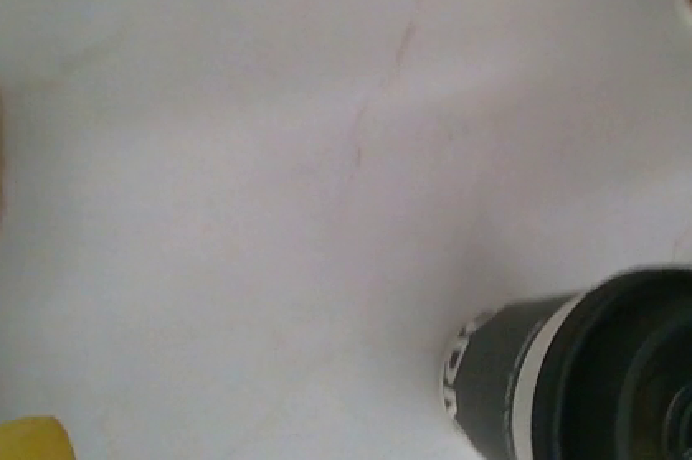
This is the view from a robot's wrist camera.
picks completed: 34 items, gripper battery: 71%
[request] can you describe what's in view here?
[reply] the view is mostly a pale, whitish surface with a few faint reddish-brown streaks. a dark cup-like container with a black top and a light band pokes in at the bottom right. there's also a bit of something yellow in the bottom left corner.
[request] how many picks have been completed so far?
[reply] 34 items have been picked so far.
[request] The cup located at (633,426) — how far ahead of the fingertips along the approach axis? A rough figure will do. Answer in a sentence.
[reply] In the gripper's forward direction, the gap from the tips to the cup located at (633,426) measures 49 millimetres.
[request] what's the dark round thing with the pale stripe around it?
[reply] it looks like a cup with a black lid.
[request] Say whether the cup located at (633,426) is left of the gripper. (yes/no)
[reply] no
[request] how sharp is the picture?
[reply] fairly soft and a bit grainy
